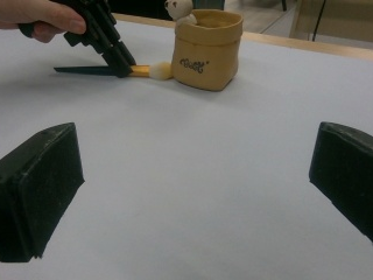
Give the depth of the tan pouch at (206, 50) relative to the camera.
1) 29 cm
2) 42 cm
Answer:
1) 29 cm
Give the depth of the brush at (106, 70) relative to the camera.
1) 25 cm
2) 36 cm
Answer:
2) 36 cm
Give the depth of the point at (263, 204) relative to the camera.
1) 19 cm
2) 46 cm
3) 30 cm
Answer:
1) 19 cm
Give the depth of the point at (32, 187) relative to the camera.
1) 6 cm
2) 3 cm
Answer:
1) 6 cm
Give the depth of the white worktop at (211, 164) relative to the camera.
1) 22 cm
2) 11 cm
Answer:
1) 22 cm
